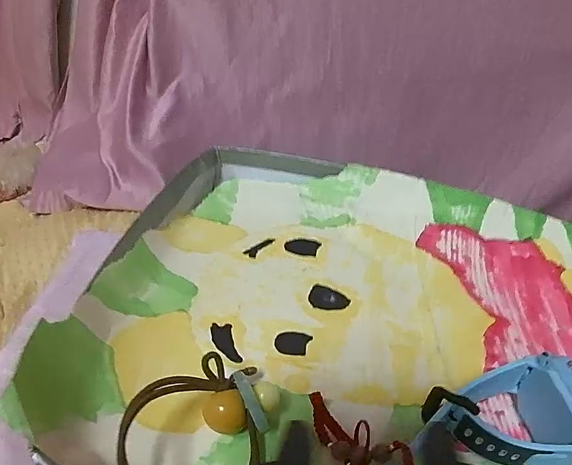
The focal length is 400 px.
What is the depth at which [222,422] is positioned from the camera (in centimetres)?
13.6

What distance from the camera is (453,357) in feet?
0.624

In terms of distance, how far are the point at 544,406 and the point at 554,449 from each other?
28 millimetres

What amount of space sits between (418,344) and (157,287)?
0.456 feet

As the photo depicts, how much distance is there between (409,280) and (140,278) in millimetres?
159

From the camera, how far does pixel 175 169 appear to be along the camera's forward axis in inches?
27.85

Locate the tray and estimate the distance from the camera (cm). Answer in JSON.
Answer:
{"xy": [192, 184], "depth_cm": 26.4}

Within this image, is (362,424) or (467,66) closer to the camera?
(362,424)

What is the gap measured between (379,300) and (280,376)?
8.0 cm

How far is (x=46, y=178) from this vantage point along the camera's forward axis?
2.498 ft

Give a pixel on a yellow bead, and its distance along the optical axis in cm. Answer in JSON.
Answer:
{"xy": [224, 412], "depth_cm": 13.5}

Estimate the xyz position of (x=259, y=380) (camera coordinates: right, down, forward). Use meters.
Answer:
(-0.012, 0.063, 0.164)

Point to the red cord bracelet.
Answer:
(381, 458)

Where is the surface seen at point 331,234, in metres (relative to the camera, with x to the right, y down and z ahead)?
(0.030, 0.002, 0.266)

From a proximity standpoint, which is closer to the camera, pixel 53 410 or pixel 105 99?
pixel 53 410

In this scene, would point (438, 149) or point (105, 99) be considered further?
point (438, 149)

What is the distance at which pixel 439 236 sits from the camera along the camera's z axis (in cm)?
27.6

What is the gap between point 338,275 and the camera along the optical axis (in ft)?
0.765

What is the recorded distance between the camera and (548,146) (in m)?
0.816

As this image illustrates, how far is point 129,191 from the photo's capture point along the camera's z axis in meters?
0.659
